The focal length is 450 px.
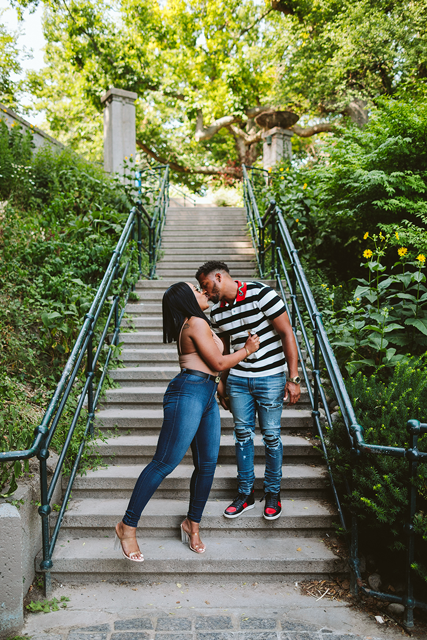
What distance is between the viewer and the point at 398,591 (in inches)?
97.6

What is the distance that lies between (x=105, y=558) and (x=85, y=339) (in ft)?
5.05

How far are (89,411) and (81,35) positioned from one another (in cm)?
1521

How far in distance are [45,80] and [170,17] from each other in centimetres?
583

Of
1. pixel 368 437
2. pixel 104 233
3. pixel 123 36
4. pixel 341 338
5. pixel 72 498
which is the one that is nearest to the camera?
pixel 368 437

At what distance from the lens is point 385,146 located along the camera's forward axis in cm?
487

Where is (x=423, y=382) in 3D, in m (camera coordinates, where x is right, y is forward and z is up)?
(1.33, 2.88, -0.40)

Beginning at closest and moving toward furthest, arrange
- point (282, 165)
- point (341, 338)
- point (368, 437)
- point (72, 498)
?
point (368, 437) < point (72, 498) < point (341, 338) < point (282, 165)

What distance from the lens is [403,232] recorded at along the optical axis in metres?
4.52

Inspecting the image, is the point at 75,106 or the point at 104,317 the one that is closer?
the point at 104,317

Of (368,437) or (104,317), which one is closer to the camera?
(368,437)

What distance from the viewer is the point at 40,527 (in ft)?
8.98

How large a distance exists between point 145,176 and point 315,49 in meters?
6.99

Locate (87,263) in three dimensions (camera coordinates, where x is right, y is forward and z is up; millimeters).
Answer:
(-1487, 5332, 664)

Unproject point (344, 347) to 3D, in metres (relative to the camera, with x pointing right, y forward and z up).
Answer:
(1.22, 4.21, -0.26)

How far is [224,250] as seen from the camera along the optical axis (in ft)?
22.1

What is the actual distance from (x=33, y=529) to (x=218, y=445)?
117 centimetres

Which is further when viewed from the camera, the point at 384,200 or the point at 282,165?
the point at 282,165

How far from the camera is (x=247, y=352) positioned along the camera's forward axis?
263cm

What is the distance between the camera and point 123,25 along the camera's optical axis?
1575 centimetres

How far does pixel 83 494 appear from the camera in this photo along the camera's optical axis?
315cm

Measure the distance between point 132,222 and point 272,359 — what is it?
3.28 m

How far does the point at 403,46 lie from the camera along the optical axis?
10258 mm
